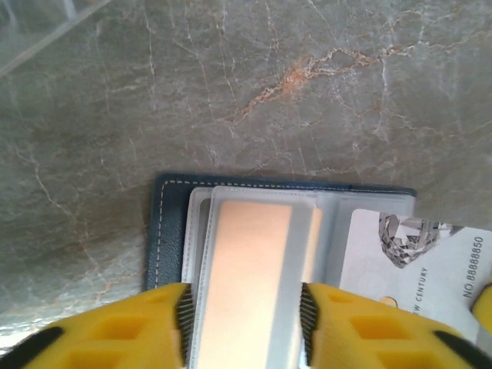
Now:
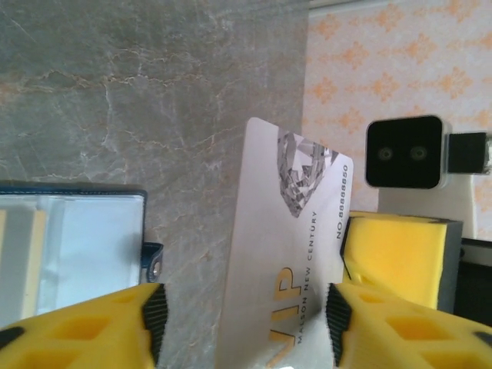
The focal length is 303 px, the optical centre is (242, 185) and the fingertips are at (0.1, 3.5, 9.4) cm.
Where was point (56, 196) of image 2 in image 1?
[331, 193]
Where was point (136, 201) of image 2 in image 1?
[405, 202]
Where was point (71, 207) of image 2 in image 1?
[344, 206]
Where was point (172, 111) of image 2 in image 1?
[452, 86]
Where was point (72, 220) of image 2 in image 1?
[344, 221]
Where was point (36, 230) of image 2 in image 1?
[313, 229]
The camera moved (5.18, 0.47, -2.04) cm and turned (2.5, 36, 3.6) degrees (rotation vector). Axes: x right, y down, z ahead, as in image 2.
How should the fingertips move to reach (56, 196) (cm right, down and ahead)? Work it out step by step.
Same point in image 1: (331, 193)
Lens distortion: small
Without the rotation = (331, 193) rotated by (-2.5, -36, -3.6) degrees = (135, 208)
Parallax in x = 135 − 56 = 79 px
Pixels from centre = 135 − 242 = -107 px
Depth = (focal length × move right − pixels from centre × move ahead) / parallax = (303 × 5.18 − (-107) × (-2.04)) / 79 = (1569.54 − 218.28) / 79 = 1351.26 / 79 = 17.1 cm
Right of the camera = (x − centre x) × depth / focal length = (56 − 242) × 17.1 / 303 = -10.5 cm
Down from the camera = (y − centre y) × depth / focal length = (196 − 185) × 17.1 / 303 = 0.6 cm
From the fingertips = (right, down, depth) − fingertips = (-10.5, 0.6, 17.1) − (0.1, 3.5, 9.4) = (-10.6, -2.9, 7.7) cm
If I closed now, would that point be between the fingertips? no
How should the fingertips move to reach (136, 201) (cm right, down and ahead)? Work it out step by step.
Same point in image 1: (405, 202)
Lens distortion: small
Without the rotation = (405, 202) rotated by (-2.5, -36, -3.6) degrees = (202, 210)
Parallax in x = 202 − 136 = 66 px
Pixels from centre = 202 − 242 = -40 px
Depth = (focal length × move right − pixels from centre × move ahead) / parallax = (303 × 5.18 − (-40) × (-2.04)) / 66 = (1569.54 − 81.6) / 66 = 1487.94 / 66 = 22.5 cm
Right of the camera = (x − centre x) × depth / focal length = (136 − 242) × 22.5 / 303 = -7.9 cm
Down from the camera = (y − centre y) × depth / focal length = (201 − 185) × 22.5 / 303 = 1.2 cm
From the fingertips = (right, down, depth) − fingertips = (-7.9, 1.2, 22.5) − (0.1, 3.5, 9.4) = (-8.0, -2.3, 13.1) cm
If I closed now, would that point be between the fingertips? no
